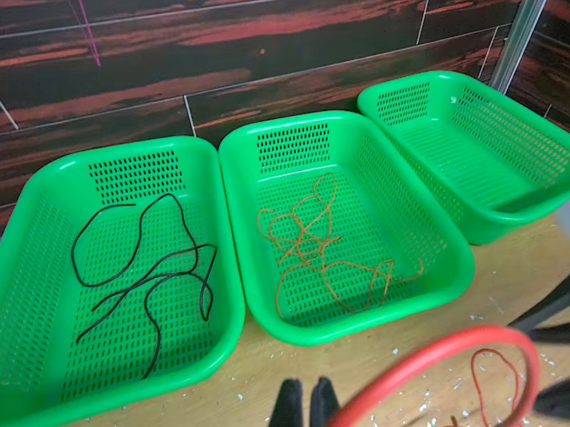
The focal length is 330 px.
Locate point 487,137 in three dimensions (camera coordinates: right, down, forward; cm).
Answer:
(40.8, -14.3, 63.8)

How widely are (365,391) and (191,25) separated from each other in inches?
20.30

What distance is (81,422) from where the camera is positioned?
377mm

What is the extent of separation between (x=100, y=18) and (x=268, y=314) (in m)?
0.404

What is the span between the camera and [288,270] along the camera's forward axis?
0.483m

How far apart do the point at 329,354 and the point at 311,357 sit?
2.2 cm

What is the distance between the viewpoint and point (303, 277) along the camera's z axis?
0.474m

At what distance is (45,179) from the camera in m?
0.499

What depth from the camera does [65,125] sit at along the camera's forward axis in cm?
50.4

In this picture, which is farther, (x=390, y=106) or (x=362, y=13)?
(x=390, y=106)

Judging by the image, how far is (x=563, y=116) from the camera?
68.5cm

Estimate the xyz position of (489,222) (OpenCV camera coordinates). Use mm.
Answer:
(275, 11, 429)

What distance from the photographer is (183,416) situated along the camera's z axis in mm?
374

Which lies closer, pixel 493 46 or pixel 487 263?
pixel 487 263

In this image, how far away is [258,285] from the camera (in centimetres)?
36.5

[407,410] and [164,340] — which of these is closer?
[407,410]

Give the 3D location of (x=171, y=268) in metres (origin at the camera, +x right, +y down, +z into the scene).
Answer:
(-0.163, 0.075, 0.495)

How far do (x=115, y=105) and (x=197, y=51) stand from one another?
14.4cm

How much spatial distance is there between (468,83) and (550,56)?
0.207 m

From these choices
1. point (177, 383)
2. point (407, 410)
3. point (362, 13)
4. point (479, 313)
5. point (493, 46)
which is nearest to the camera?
point (177, 383)

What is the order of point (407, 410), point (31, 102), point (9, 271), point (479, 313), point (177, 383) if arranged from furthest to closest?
point (31, 102), point (479, 313), point (9, 271), point (407, 410), point (177, 383)

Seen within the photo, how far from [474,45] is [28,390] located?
0.920 meters

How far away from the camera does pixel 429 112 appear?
2.339 feet
